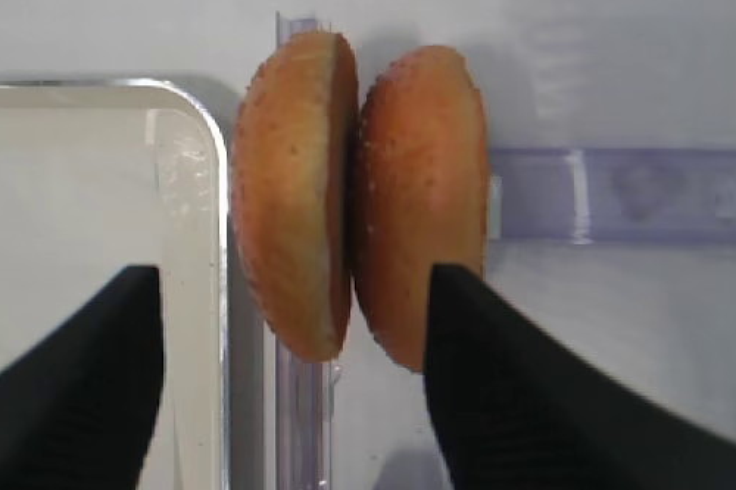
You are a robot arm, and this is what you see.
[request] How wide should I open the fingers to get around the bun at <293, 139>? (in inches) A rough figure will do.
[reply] 1
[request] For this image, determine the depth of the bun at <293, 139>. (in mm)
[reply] 167
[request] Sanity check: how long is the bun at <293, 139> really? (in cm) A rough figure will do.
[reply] 8
